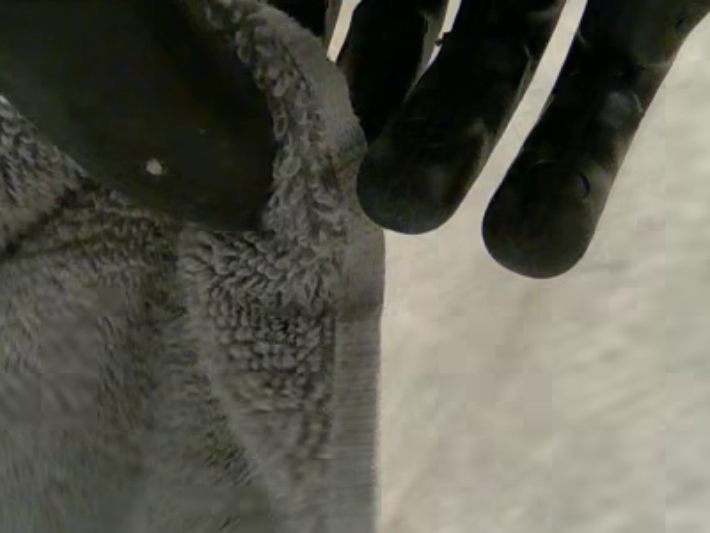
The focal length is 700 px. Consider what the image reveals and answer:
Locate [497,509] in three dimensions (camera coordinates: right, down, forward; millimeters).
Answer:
(127, 216, 626)

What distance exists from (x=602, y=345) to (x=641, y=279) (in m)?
0.065

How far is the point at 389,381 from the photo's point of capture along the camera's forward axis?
2.281ft

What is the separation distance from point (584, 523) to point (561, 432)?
2.99 inches

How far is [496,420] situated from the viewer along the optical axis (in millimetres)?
642

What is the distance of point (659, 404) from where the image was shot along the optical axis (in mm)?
584

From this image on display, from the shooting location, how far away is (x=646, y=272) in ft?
1.999

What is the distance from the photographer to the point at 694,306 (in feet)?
1.928

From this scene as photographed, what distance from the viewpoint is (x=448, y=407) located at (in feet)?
2.180

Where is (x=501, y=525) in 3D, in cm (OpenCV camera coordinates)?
(12.9, 22.9, 62.1)

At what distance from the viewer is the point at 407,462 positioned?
67.2 cm

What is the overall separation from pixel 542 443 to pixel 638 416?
83 mm

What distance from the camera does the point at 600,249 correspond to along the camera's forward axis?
62.9cm

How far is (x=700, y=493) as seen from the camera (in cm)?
55.8

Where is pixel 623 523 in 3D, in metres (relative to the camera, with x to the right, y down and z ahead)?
(0.220, 0.210, 0.578)
